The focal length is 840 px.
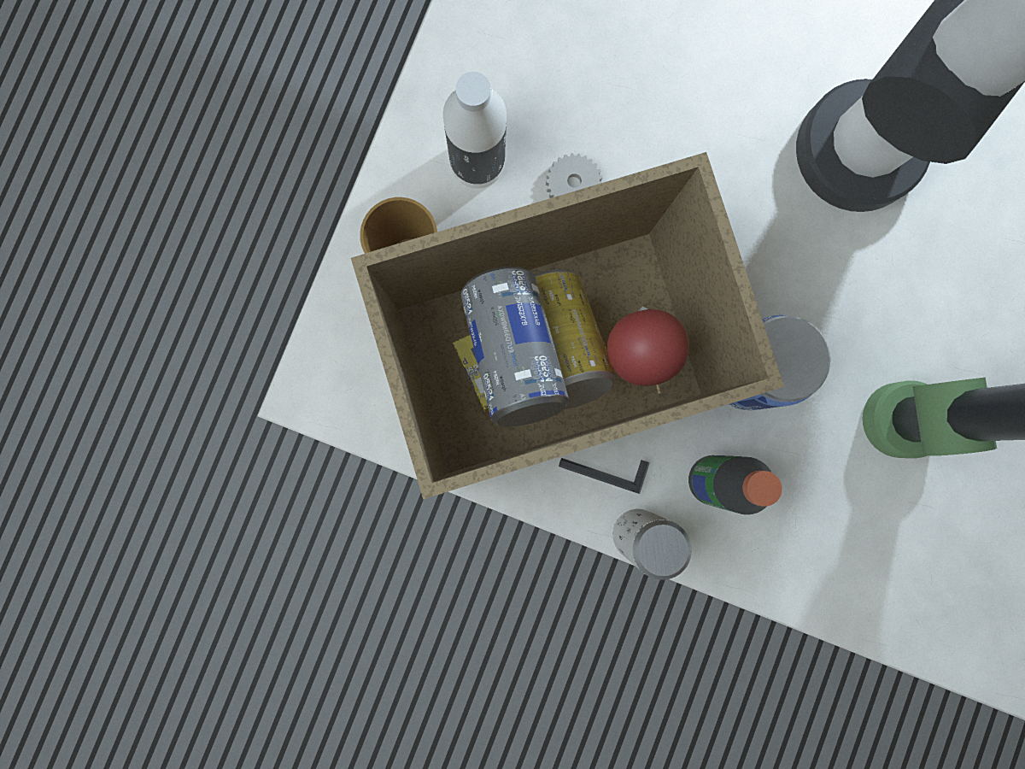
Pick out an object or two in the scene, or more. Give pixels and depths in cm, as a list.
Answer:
- hex key (608, 477): 86.9 cm

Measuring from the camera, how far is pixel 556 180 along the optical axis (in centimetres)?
88.8

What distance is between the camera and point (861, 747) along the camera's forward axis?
1529 mm

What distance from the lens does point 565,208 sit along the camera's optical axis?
679 mm

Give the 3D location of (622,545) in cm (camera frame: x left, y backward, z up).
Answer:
(-10.6, -80.5, -15.5)

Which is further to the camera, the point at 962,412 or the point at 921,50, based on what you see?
the point at 962,412

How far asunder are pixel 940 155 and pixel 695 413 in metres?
0.324

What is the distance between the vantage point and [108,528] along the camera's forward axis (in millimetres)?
1528

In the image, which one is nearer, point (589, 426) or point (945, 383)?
point (945, 383)

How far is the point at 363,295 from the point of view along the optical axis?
66.4 cm

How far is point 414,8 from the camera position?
1611mm

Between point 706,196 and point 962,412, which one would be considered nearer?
point 706,196

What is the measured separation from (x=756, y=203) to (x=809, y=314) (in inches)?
5.18

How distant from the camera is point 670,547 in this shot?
74.1cm

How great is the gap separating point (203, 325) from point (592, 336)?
3.442ft

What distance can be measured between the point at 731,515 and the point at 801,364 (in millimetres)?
196

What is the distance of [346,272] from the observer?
0.887 meters

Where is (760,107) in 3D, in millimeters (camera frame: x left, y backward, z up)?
(-270, -910, 302)
